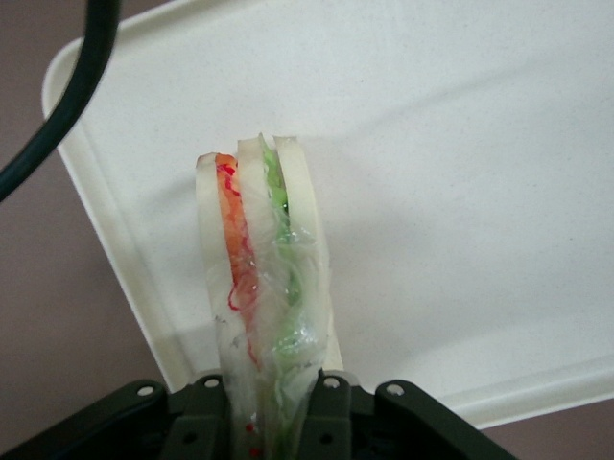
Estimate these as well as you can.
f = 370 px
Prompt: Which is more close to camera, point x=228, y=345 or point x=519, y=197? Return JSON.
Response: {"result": "point x=228, y=345"}

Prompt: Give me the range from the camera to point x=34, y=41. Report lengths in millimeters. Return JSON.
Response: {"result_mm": 189}

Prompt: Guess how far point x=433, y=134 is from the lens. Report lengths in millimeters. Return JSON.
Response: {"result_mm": 190}

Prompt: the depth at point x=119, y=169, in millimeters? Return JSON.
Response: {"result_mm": 198}

